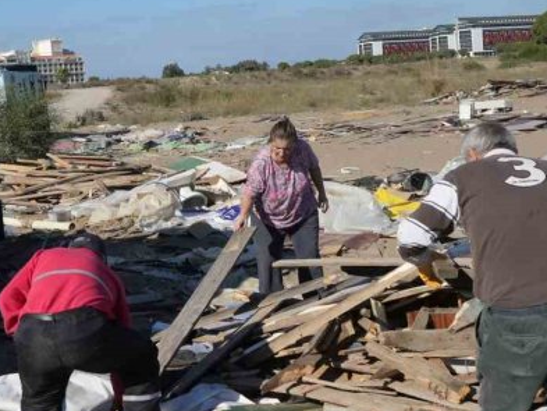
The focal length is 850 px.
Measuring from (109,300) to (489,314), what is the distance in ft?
5.75

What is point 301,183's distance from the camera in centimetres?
634

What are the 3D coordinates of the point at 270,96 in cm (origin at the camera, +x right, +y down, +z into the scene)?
(-15, -473, 3715)

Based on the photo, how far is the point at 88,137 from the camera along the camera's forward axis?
24.1 meters

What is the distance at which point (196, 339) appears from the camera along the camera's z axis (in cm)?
604

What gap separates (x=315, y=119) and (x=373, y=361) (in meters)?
24.1

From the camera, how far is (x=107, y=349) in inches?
160

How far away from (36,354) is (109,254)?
19.9ft

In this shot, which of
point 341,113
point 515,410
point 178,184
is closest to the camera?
point 515,410

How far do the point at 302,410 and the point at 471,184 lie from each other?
169 cm

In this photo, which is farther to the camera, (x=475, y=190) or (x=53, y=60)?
(x=53, y=60)

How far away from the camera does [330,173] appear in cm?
1620

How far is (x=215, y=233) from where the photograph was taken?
11.0 meters

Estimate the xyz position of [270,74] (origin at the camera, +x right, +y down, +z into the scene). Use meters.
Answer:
(-0.25, -9.63, 62.75)

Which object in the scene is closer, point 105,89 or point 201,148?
point 201,148

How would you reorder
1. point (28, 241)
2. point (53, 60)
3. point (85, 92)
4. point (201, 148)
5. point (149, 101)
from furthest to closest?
point (53, 60)
point (85, 92)
point (149, 101)
point (201, 148)
point (28, 241)

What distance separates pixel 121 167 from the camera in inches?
574

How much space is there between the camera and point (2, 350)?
6308mm

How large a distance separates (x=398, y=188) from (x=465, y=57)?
2192 inches

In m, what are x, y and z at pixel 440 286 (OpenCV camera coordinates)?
(0.99, 0.48, 5.25)

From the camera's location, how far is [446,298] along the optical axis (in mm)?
5475

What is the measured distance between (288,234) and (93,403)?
2323 mm

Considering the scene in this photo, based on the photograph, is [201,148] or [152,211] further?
[201,148]
